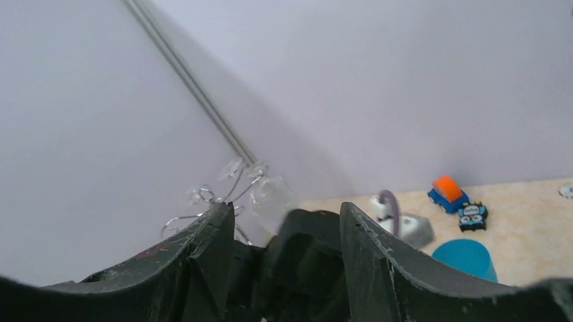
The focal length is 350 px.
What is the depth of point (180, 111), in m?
0.988
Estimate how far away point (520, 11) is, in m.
0.550
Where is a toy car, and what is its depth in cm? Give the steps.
Position in the image: (446, 195)
Edges: (434, 181), (458, 208)
Apparent size = √((458 − 434)² + (208 − 181)²) = 36 px
Actual size ≈ 7.9 cm
Depth = focal length × actual size / apparent size = 350 × 7.9 / 36 = 76.8 cm
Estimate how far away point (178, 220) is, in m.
0.941
